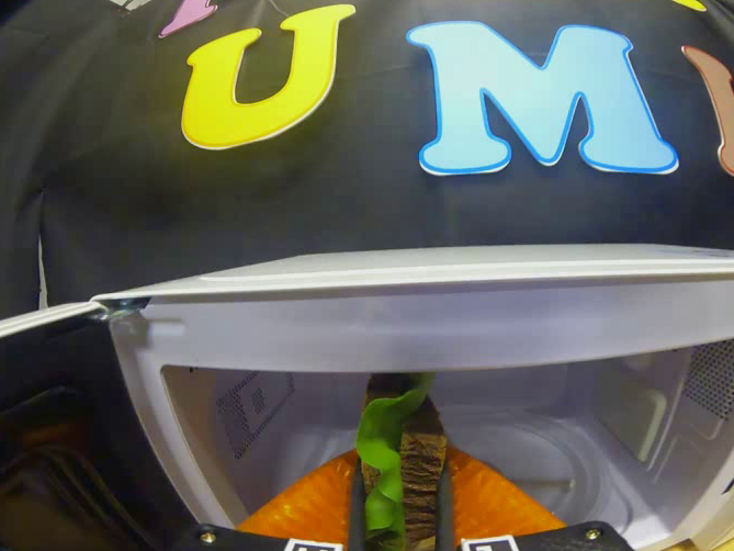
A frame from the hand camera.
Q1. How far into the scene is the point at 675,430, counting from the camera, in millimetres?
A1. around 140 millimetres

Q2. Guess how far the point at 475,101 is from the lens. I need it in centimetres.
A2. around 39 centimetres

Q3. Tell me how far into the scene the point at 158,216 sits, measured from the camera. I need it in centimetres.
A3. around 50 centimetres

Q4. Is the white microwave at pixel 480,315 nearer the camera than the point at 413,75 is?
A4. yes

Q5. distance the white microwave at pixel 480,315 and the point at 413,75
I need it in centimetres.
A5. around 45 centimetres

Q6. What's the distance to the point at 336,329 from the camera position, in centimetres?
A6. around 10 centimetres

